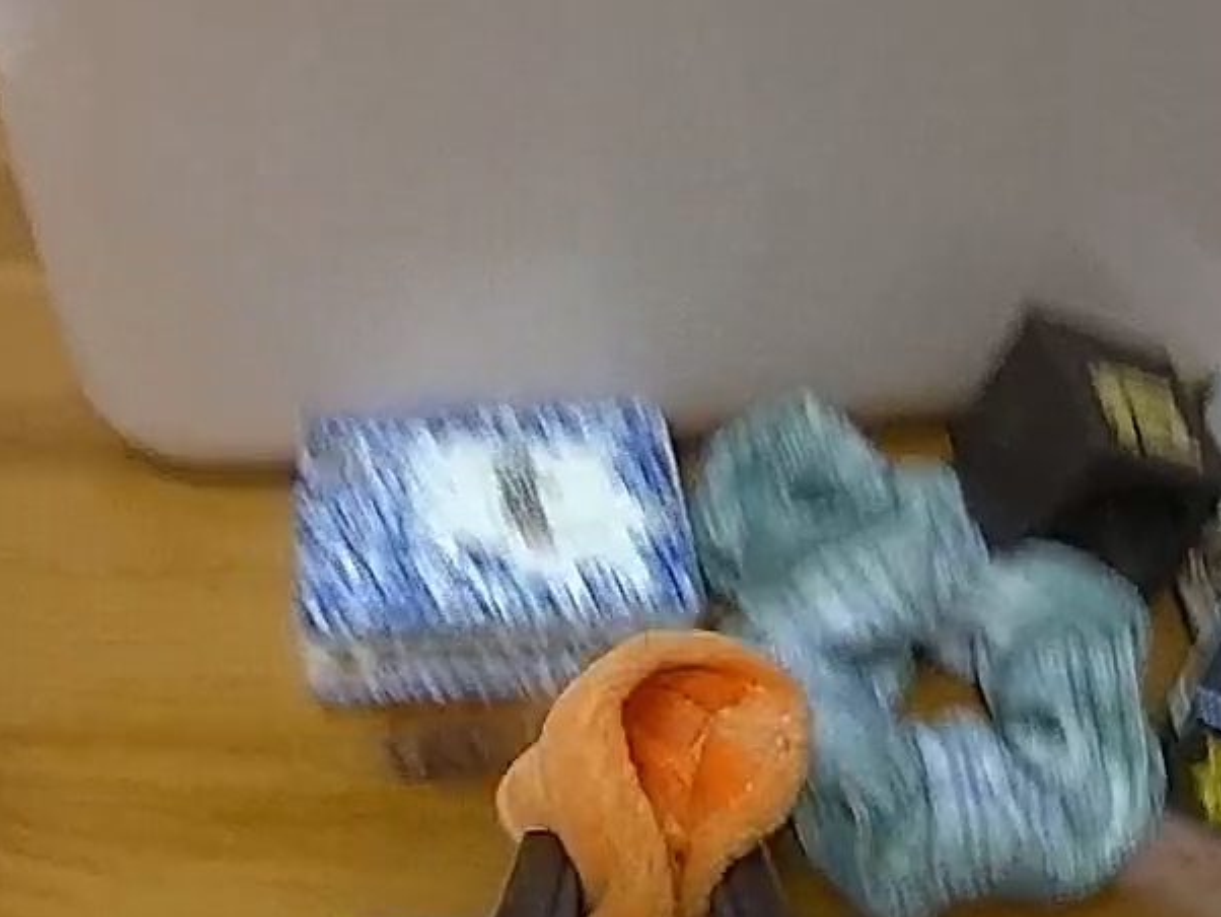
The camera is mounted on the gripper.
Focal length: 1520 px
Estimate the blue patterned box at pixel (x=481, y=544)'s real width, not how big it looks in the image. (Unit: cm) 6.3
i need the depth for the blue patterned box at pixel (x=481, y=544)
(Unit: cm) 24.1
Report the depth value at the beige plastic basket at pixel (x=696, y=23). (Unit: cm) 21.7
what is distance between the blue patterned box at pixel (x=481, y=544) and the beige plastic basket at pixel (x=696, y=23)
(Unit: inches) 3.5
